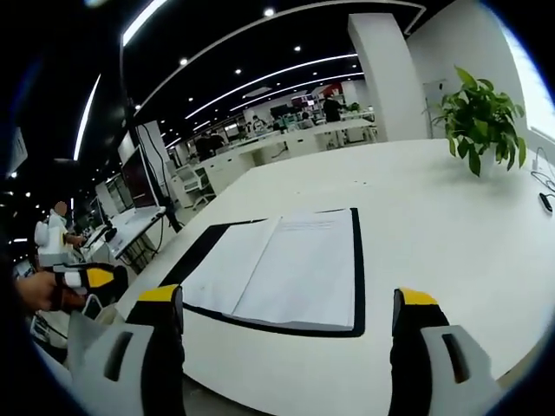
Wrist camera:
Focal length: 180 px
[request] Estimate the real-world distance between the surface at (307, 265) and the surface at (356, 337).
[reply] Approximately 0.156 metres.
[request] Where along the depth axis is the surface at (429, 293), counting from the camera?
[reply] Around 0.184 metres.
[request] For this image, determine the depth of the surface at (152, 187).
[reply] I'd estimate 0.504 metres.
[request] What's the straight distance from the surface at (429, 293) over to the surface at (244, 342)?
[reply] It comes to 0.282 metres.
